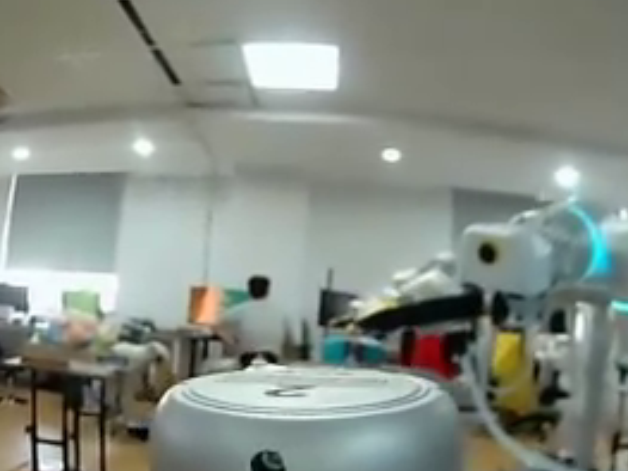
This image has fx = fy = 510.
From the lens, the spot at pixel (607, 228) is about 1.8 feet away.
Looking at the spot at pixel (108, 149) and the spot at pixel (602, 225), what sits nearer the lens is the spot at pixel (602, 225).
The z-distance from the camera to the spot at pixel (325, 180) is 17.1 feet.
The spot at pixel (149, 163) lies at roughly 16.3 feet from the camera.
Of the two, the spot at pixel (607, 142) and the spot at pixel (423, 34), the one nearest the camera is the spot at pixel (423, 34).
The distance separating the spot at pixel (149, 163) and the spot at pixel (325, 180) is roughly 6.0 feet.
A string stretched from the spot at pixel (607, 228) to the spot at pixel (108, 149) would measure 15.6 feet.
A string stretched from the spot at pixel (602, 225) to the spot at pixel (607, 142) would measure 13.4 feet.
